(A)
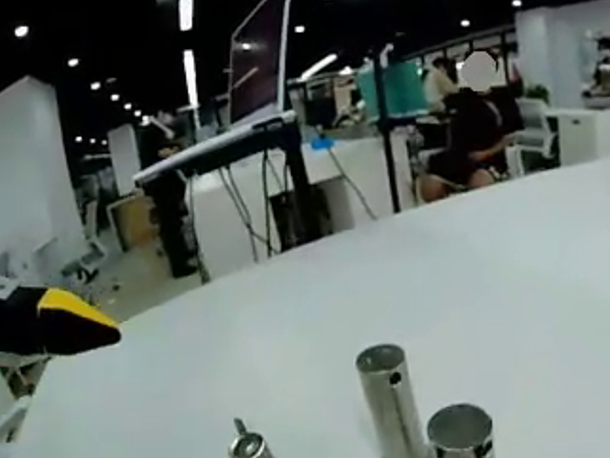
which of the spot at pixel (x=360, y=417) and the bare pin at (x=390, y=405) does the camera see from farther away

the spot at pixel (x=360, y=417)

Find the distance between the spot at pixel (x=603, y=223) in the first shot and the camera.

369 millimetres

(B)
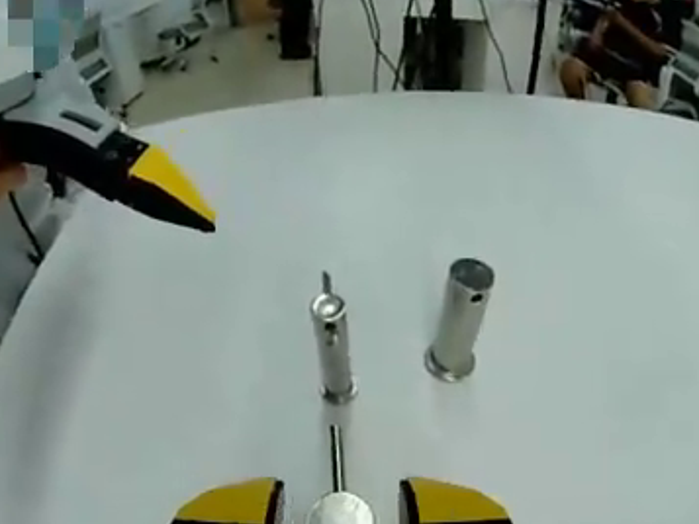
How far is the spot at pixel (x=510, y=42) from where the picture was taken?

1676 millimetres

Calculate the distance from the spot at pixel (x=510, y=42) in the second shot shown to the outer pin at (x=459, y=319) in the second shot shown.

1987 millimetres

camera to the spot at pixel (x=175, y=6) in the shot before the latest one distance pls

3927 millimetres

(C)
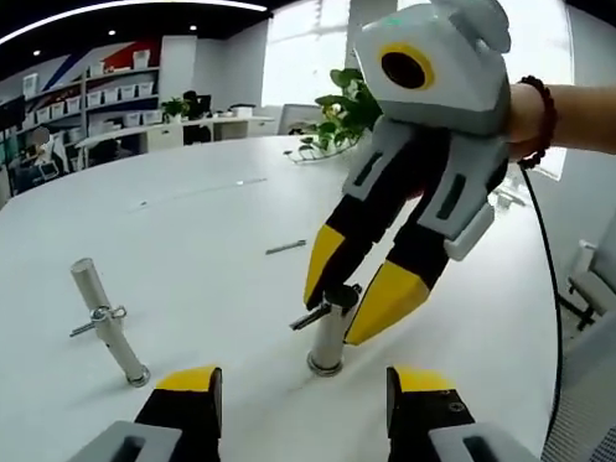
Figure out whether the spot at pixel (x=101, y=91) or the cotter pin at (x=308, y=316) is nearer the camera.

the cotter pin at (x=308, y=316)

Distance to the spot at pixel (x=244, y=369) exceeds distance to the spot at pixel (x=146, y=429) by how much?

104 millimetres

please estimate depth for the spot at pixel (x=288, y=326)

194 millimetres

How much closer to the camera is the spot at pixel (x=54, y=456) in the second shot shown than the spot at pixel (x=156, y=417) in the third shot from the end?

89 millimetres

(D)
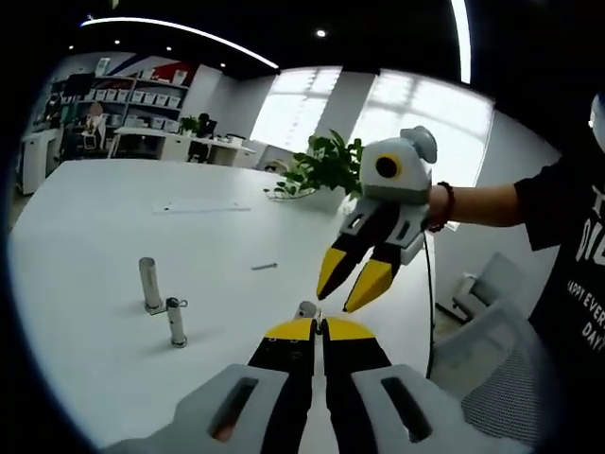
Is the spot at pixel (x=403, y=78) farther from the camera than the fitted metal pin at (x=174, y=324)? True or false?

true

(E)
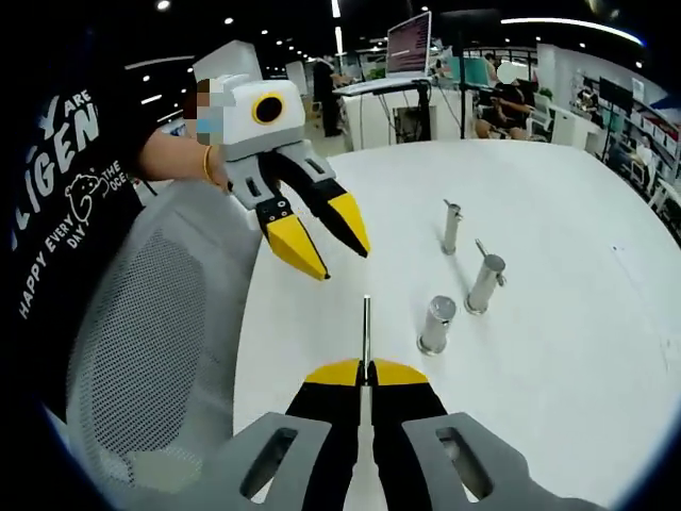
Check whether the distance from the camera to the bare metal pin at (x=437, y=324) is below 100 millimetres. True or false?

false

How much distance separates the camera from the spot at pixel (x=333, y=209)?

153 millimetres

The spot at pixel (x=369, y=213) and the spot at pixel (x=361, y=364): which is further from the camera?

the spot at pixel (x=369, y=213)

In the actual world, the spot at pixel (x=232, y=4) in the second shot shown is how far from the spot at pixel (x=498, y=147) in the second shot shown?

4978 millimetres

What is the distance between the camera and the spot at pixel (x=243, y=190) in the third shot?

468 millimetres

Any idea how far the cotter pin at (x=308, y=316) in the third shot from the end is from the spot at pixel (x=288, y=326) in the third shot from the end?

72 millimetres

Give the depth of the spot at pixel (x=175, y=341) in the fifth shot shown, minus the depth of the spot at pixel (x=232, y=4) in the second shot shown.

-3907 millimetres

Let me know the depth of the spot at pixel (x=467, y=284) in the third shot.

264 millimetres

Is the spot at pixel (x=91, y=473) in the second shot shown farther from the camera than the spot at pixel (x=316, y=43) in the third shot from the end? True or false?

false

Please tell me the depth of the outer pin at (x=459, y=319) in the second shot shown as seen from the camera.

174 millimetres

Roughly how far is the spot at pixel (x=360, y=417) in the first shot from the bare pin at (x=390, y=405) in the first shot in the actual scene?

71 millimetres

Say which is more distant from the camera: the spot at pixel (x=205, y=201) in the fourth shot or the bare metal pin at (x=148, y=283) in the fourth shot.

the spot at pixel (x=205, y=201) in the fourth shot

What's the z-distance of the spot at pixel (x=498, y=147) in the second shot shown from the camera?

381 millimetres

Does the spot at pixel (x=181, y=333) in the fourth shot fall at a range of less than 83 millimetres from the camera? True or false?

false

